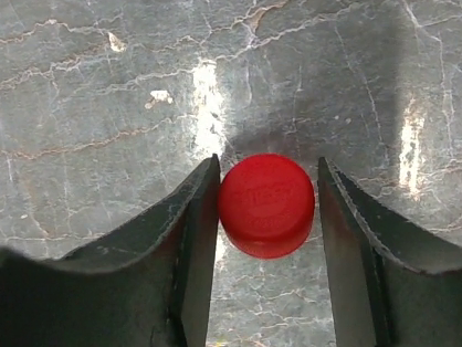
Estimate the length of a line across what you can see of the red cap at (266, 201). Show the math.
Actual size: about 3.3 cm
Edge pixels: (266, 154), (266, 258)
Apparent size = 258 - 154 = 104 px
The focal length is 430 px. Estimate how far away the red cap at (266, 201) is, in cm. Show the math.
Distance from the camera = focal length * actual size / apparent size = 430 * 3.3 / 104 = 13.6 cm
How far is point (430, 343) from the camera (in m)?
0.054
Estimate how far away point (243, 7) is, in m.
0.148
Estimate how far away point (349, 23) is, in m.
0.143
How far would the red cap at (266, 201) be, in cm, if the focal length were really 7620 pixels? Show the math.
Distance from the camera = focal length * actual size / apparent size = 7620 * 3.3 / 104 = 241.8 cm
